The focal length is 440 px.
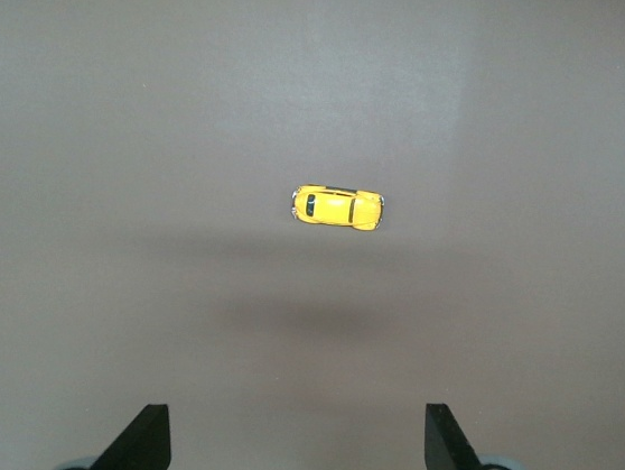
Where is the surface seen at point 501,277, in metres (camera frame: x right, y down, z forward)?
(0.249, 0.056, 0.562)

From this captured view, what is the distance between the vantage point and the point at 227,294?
22.51 inches

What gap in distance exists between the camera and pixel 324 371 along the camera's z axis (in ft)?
1.929

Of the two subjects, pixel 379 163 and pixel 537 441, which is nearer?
pixel 379 163

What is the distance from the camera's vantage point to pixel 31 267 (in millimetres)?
570

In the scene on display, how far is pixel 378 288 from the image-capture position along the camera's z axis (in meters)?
0.568

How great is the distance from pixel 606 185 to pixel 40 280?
0.741 metres

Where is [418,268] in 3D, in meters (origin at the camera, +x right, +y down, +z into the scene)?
(0.138, 0.044, 0.562)

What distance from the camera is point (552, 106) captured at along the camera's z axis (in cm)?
52.5

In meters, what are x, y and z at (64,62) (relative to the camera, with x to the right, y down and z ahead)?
(-0.293, -0.204, 0.526)

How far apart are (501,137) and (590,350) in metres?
0.320

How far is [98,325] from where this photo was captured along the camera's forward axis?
58.2 cm

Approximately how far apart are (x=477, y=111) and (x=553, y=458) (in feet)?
1.652

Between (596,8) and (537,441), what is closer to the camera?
(596,8)

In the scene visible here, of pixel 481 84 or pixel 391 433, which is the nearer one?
pixel 481 84

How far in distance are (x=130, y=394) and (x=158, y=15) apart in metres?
0.487

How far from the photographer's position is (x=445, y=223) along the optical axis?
55.2cm

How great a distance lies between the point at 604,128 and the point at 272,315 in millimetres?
482

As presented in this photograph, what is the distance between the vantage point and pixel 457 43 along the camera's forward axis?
51.5 centimetres

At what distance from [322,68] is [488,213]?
0.275m

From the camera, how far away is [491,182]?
54.2 centimetres
